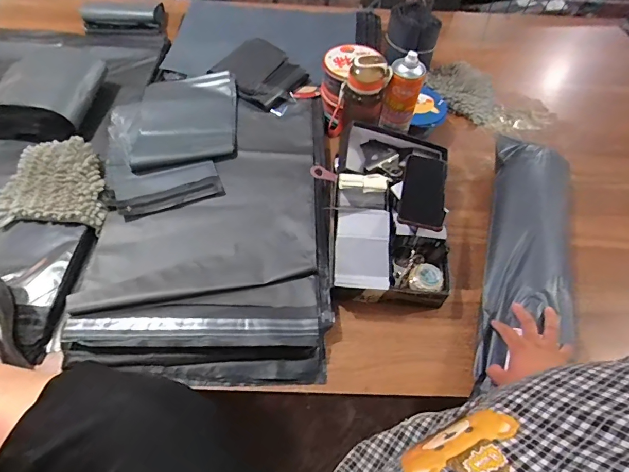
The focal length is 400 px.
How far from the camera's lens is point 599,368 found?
279mm

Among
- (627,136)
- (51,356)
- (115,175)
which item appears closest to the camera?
(51,356)

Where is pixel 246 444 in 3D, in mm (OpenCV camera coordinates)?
(-192, 593, 1145)

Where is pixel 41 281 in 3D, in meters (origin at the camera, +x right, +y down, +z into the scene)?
(-0.485, 0.080, 0.717)

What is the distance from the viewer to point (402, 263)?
761mm

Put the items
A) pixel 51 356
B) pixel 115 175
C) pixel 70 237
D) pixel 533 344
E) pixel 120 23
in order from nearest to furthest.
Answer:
pixel 533 344 < pixel 51 356 < pixel 70 237 < pixel 115 175 < pixel 120 23

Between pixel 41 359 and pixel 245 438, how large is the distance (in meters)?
0.668

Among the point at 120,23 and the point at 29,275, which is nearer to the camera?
the point at 29,275

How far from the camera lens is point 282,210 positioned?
0.807 meters

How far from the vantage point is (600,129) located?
959mm

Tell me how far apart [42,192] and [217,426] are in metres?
0.751

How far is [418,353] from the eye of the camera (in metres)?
0.705

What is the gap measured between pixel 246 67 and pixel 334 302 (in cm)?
72.3

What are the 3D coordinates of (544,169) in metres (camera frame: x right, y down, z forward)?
(0.495, -0.143, 0.867)

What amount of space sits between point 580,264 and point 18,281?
1.067 m

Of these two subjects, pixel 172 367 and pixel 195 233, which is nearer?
pixel 172 367

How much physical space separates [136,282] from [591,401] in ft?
2.186

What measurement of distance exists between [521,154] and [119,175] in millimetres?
857

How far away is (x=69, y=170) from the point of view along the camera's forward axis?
2.637 ft

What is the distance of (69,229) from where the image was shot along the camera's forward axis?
0.775 meters

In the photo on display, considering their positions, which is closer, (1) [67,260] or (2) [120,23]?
(1) [67,260]

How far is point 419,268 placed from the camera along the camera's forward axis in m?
0.726

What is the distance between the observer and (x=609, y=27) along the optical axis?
115.8 cm
